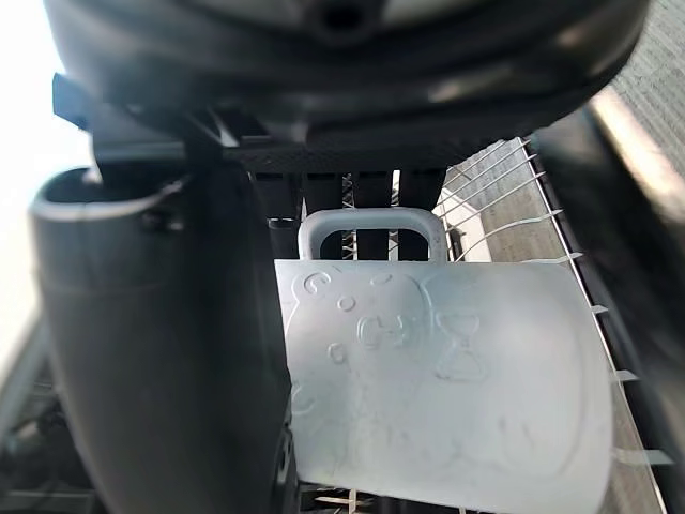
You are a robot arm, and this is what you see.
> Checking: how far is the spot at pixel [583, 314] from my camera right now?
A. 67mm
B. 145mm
A
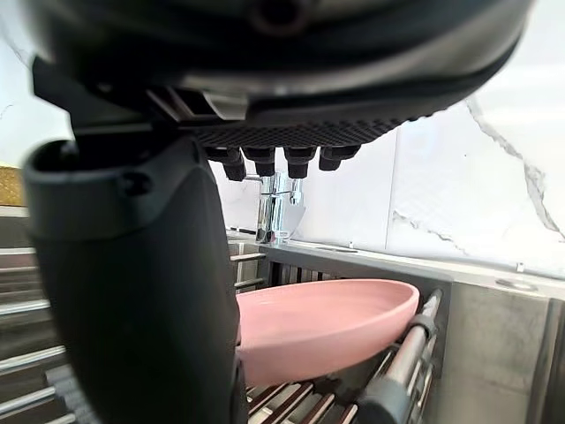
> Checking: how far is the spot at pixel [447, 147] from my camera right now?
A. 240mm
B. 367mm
B
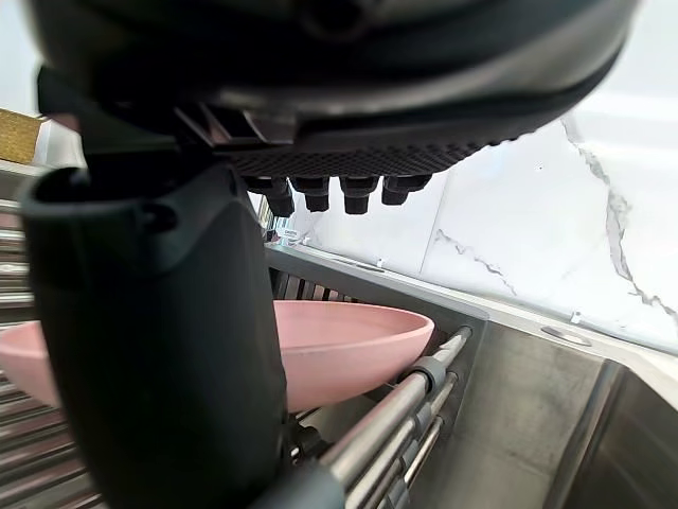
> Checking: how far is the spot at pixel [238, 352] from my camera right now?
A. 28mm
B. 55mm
B
